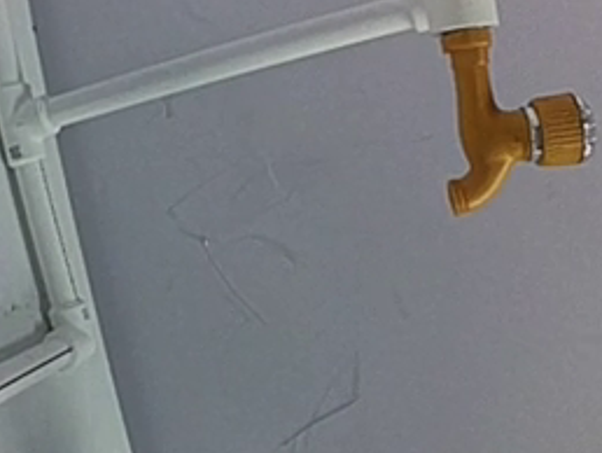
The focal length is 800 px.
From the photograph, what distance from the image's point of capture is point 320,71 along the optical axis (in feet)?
2.333

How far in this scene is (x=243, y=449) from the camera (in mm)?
748

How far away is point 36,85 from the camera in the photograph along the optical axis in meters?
0.711

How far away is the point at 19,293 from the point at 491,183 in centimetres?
39.7

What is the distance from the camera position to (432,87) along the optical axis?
69.2 cm

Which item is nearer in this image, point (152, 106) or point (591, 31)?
point (591, 31)

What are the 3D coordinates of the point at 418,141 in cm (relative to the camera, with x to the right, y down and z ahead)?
(10.5, -7.5, 69.8)

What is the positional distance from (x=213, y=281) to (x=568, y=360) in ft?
1.103

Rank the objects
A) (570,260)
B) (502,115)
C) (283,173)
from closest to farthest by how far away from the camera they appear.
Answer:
1. (502,115)
2. (570,260)
3. (283,173)

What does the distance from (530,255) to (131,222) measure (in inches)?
14.74

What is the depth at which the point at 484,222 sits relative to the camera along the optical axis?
691 millimetres

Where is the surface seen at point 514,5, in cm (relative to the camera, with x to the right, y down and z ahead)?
(19.2, -19.5, 67.3)

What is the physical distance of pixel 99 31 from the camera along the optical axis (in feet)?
2.457

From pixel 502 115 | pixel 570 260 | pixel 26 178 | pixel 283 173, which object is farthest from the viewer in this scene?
pixel 283 173

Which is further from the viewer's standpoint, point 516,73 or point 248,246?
point 248,246

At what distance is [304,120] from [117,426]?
1.097ft

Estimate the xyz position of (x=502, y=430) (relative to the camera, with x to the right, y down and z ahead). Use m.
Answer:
(0.187, 0.185, 0.699)

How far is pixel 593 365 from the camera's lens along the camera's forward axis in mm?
679

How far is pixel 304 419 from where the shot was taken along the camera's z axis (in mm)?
735

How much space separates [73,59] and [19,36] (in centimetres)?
7.3

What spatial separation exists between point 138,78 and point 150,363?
29.6cm

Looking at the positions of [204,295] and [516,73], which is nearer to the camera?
[516,73]

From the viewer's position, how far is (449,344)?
704mm
